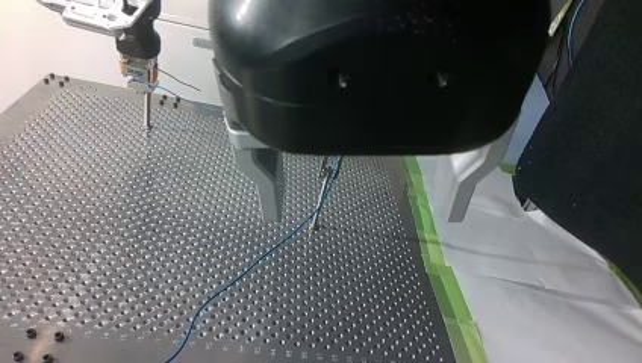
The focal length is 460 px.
Between the spot at pixel (144, 120) and the spot at pixel (167, 347), the one closer to the camera is the spot at pixel (167, 347).
Between the spot at pixel (82, 124) and the spot at pixel (26, 203), the one closer to the camera is the spot at pixel (26, 203).
The estimated depth of the spot at pixel (317, 295) from the camera is 67.4 centimeters.
The spot at pixel (571, 214) appears at a camera distance of 101.6 centimeters.
